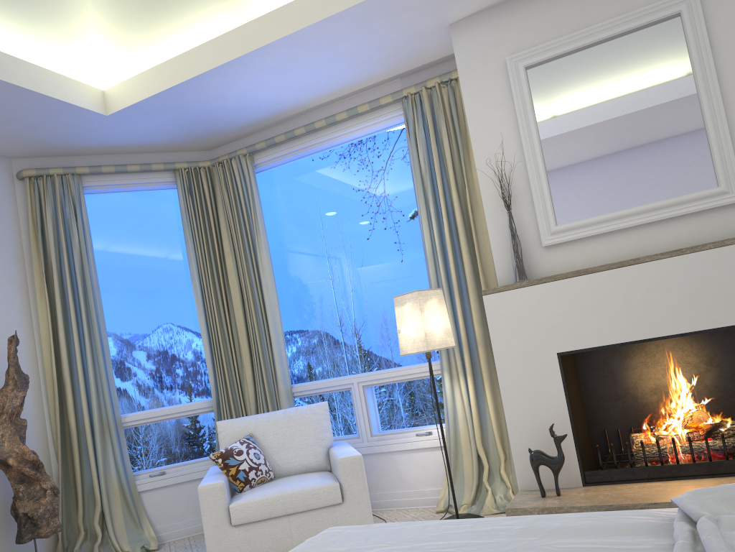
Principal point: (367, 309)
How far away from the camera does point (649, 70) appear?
282cm

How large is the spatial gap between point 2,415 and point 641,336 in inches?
126

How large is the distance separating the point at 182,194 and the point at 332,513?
2.36m

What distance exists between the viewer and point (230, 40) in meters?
3.21

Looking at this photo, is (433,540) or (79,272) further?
(79,272)

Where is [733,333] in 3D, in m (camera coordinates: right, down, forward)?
(1.73, 0.11, 3.00)

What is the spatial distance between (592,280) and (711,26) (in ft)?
3.88

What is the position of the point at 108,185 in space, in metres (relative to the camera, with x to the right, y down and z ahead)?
(-1.69, -0.81, 4.13)

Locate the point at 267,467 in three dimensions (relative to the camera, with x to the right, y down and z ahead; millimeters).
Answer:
(-528, 828, 3349)

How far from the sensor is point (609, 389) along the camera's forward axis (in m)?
3.24

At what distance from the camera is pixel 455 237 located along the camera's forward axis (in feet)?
11.8

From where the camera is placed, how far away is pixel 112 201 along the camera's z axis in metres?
4.19

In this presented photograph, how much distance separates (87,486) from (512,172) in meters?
3.02

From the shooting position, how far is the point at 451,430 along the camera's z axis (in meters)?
3.55

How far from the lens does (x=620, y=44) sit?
2.87m

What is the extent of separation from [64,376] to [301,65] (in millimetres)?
2286

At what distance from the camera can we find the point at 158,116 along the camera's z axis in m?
3.71

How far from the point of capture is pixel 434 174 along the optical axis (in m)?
3.63

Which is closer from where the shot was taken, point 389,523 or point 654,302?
point 389,523

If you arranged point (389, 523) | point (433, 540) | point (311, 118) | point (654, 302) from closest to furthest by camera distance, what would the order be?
point (433, 540) → point (389, 523) → point (654, 302) → point (311, 118)

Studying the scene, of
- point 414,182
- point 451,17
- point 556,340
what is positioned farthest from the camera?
point 414,182

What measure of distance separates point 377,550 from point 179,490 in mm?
3065

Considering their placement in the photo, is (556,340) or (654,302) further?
(556,340)
